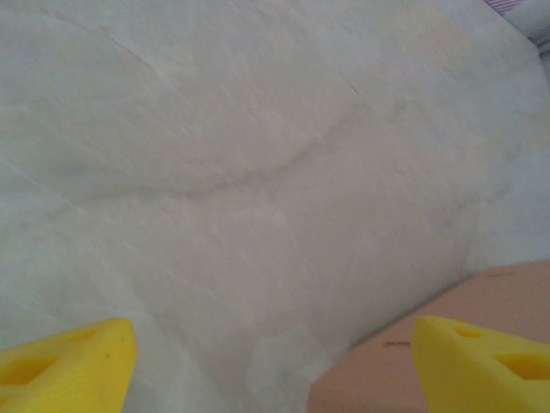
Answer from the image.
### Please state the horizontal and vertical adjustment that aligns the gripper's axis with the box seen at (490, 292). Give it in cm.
right by 15.1 centimetres, then down by 8.1 centimetres

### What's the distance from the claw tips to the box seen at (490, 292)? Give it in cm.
20.5 centimetres

